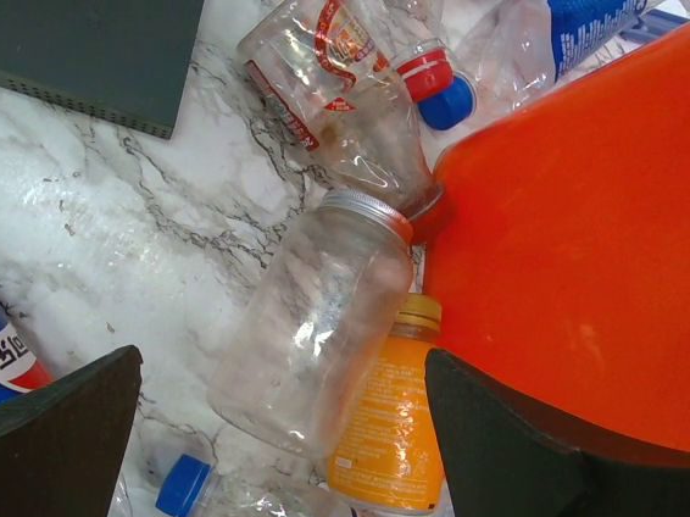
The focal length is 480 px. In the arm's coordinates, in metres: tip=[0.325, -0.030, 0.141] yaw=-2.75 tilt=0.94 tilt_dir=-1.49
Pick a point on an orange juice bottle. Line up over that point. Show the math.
Orange juice bottle: pixel (385, 466)
Spot straight below the gripper: (205, 333)
Gap right in the image ≈ 0.080 m
Gap up in the image ≈ -0.066 m
Image right, in the arm's axes = (cos(yaw), sin(yaw)) = (cos(-2.75), sin(-2.75)) = (-0.924, -0.382)
Image up, in the arm's axes = (-sin(yaw), cos(yaw)) = (0.382, -0.924)
Move = gap right × image right + gap up × image up = 0.080 × (-0.924, -0.382) + (-0.066) × (0.382, -0.924) = (-0.099, 0.030) m
Goal = tip + move = (0.325, -0.030) + (-0.099, 0.030) = (0.226, 0.000) m
Length of the move = √((-0.099)² + 0.030²) = 0.103 m
Lined up already (within 0.02 m)? 0.103 ≥ 0.02, so no
